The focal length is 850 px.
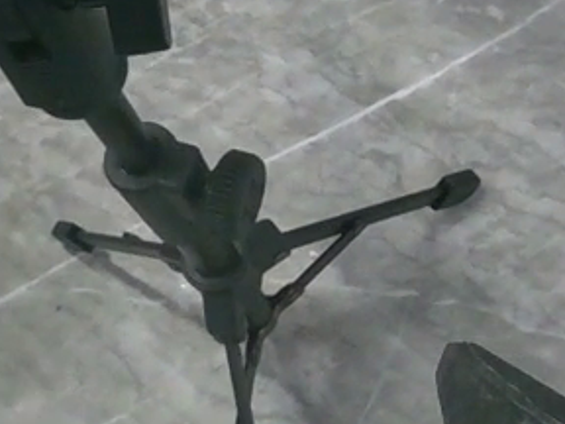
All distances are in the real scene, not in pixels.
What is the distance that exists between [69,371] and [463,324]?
16.6 centimetres

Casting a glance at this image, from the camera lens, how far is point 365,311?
1.145 feet

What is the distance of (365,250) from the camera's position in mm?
359

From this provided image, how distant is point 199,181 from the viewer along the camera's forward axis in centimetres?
21.6

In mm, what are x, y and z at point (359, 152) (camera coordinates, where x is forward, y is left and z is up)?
(376, -33, 26)

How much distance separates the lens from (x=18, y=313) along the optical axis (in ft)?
1.228

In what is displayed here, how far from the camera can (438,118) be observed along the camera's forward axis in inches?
14.79

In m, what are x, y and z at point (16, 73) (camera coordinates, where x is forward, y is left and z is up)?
(0.152, 0.048, 0.025)

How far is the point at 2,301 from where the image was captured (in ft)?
1.240

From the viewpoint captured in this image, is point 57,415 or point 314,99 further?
point 314,99

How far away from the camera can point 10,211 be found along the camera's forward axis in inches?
15.54

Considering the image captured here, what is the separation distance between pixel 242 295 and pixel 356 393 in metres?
0.086

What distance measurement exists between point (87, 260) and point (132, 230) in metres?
0.024

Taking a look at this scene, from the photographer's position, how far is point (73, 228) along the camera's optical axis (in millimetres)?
373

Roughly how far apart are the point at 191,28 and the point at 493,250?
0.178m

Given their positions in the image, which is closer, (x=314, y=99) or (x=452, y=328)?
(x=452, y=328)

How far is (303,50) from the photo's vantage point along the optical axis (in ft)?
1.311

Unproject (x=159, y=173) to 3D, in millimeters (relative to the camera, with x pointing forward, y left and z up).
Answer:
(202, 30, 9)

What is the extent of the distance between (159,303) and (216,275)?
0.111 metres
